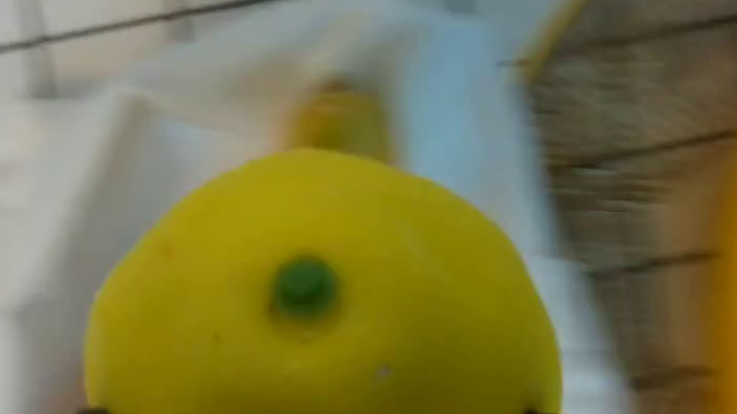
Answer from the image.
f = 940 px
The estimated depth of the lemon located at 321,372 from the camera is 4 in.
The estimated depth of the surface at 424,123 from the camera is 10 in.
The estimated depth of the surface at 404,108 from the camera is 10 in.
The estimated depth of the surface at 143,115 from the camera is 11 in.
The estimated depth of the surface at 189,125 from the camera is 11 in.
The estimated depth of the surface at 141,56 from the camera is 12 in.
